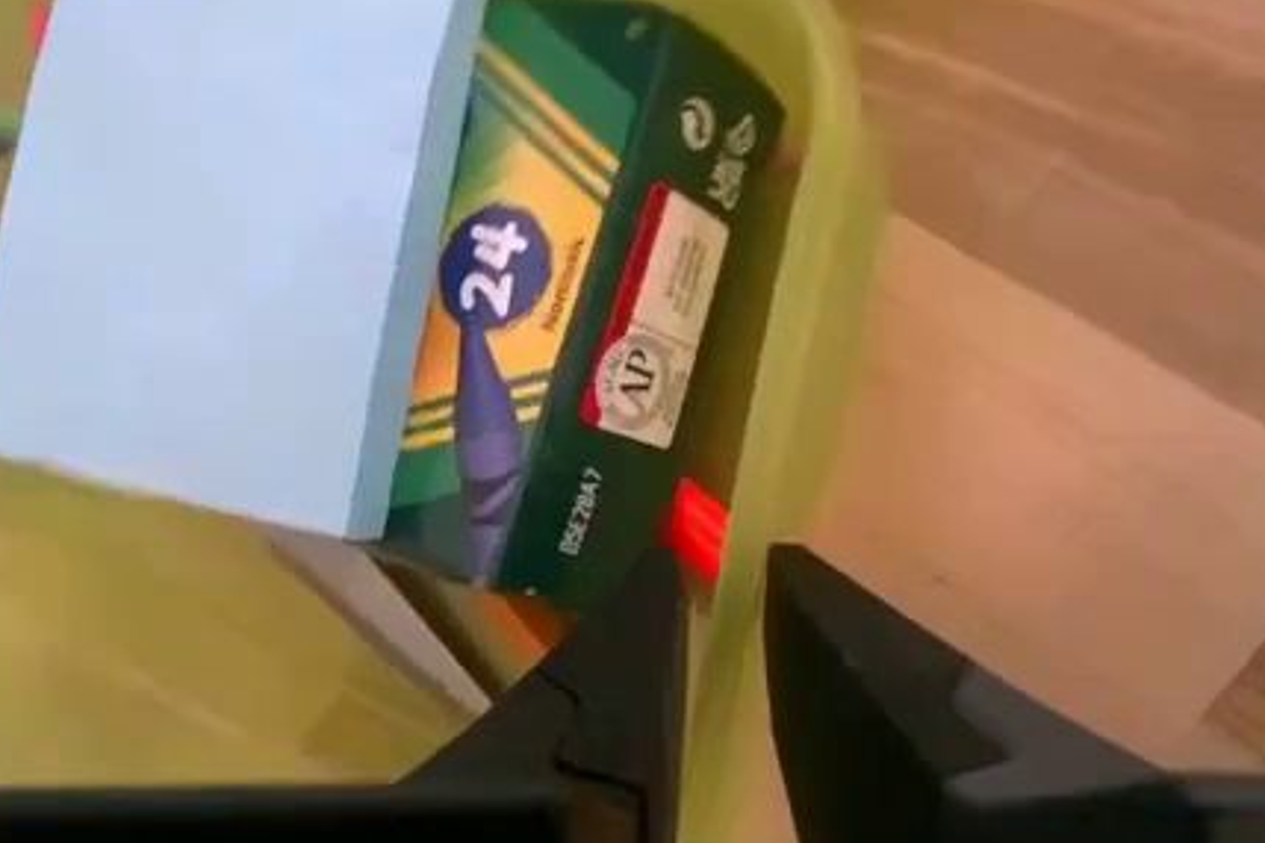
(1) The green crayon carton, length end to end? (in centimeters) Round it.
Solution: It comes to about 7 cm.
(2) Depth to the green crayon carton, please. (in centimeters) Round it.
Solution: Depth: 11 cm.
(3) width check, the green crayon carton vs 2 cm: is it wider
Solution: Yes.
